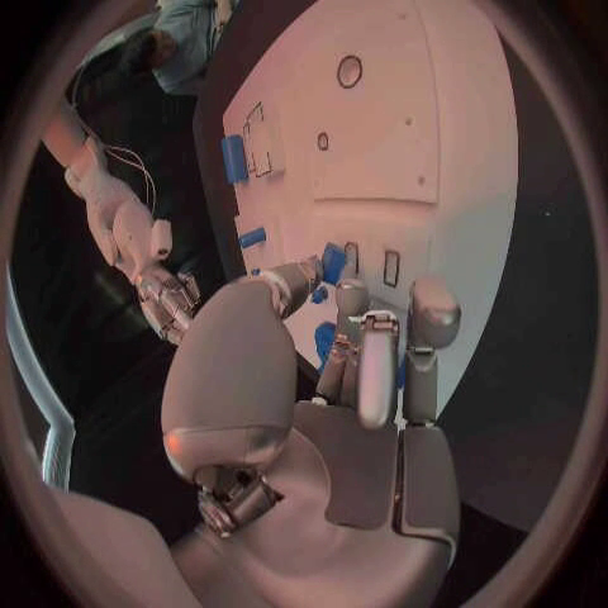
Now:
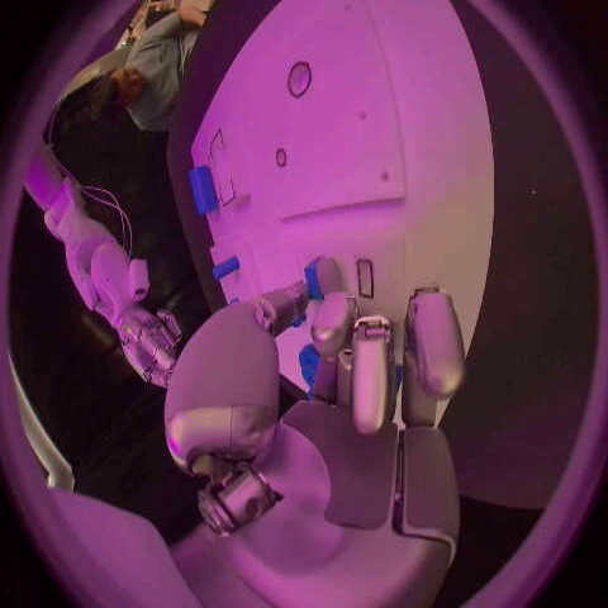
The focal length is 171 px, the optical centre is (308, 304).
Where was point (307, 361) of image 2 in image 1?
[323, 337]
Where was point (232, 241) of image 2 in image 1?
[260, 212]
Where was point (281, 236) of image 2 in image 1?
[314, 215]
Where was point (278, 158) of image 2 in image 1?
[319, 142]
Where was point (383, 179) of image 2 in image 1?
[419, 182]
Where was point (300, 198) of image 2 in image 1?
[338, 183]
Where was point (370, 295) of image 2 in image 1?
[393, 284]
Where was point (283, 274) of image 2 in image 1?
[310, 251]
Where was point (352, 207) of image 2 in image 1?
[387, 201]
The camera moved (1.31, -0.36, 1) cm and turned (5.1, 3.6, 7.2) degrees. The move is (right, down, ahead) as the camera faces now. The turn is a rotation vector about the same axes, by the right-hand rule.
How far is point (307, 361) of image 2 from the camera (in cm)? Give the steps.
In image 1: (323, 337)
Lens distortion: too large to triangulate
Estimated depth ≈ 20.2 cm
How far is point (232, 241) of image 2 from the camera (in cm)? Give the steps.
In image 1: (260, 212)
Lens distortion: too large to triangulate
Estimated depth ≈ 23.1 cm
